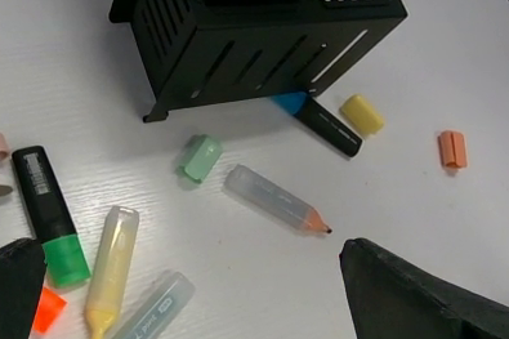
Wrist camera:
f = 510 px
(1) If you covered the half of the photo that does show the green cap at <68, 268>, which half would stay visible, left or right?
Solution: right
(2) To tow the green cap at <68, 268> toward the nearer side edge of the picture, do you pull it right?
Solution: no
